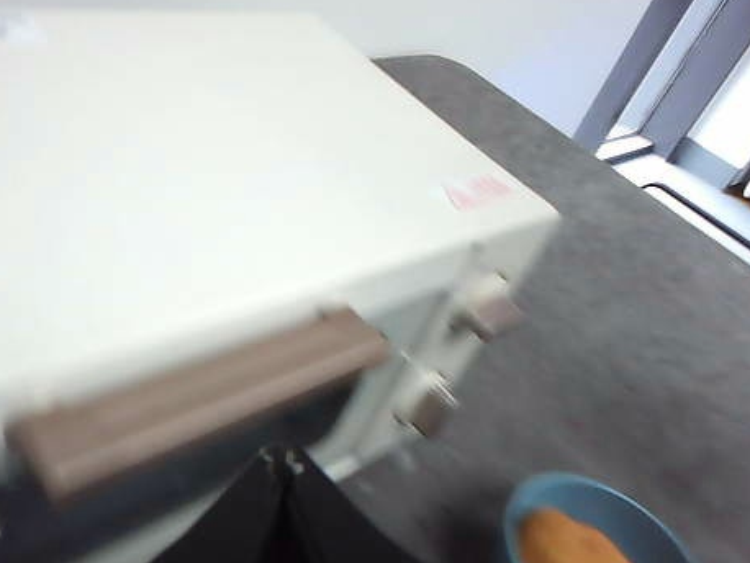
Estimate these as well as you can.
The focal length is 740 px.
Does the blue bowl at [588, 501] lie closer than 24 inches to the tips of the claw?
yes

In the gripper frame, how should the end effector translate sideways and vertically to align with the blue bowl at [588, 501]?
7.4 inches to the right, then 7.7 inches down

